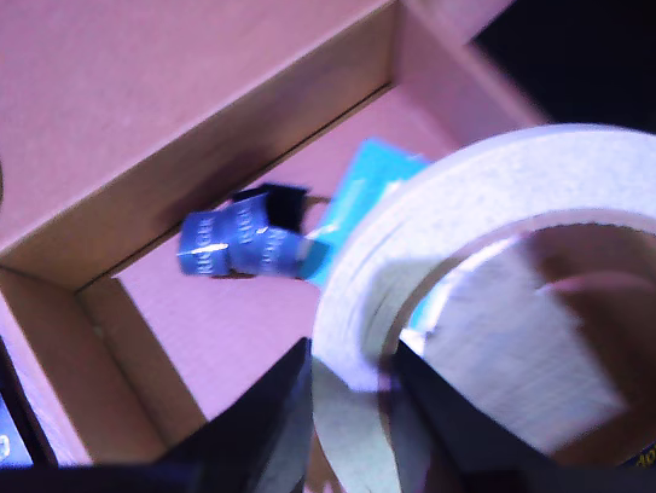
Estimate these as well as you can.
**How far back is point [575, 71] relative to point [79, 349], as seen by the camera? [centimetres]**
6.0cm

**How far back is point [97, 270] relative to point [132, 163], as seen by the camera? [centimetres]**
4.4cm

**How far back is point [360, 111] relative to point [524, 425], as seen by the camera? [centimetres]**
4.4cm

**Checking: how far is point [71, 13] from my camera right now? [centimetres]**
25.3cm

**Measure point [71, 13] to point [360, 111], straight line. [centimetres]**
14.4cm

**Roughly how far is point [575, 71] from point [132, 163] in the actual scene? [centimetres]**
22.9cm

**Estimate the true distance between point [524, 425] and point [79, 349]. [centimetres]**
19.5cm

